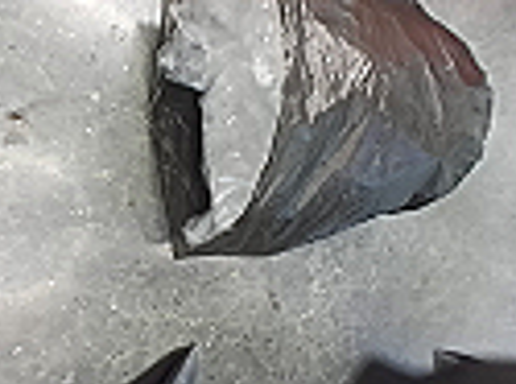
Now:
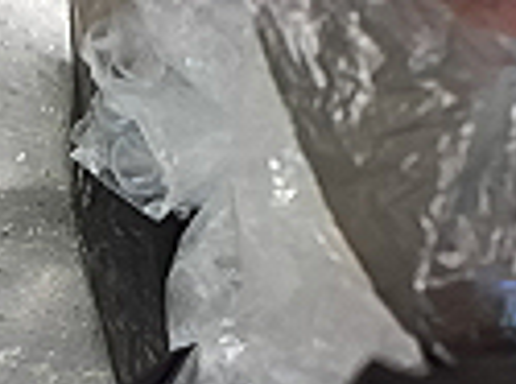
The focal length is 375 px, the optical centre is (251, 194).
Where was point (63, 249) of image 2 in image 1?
[148, 131]
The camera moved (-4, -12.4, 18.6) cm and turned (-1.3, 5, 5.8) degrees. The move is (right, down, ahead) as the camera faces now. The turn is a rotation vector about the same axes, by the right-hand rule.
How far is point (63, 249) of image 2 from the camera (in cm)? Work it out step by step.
Same point in image 1: (148, 131)
Lens distortion: small
Corrected for the turn = (148, 131) rotated by (1.3, -5, -5.8) degrees = (105, 133)
Shift in y = 133 - 249 = -116 px
Pixels from centre = 133 - 194 = -61 px
Depth = (focal length * move down - pixels from centre * move ahead) / shift = (375 * (-12.4) - (-61) * 18.6) / (-116) = (-4650 - (-1134.6)) / (-116) = -3515.4 / (-116) = 30.3 cm
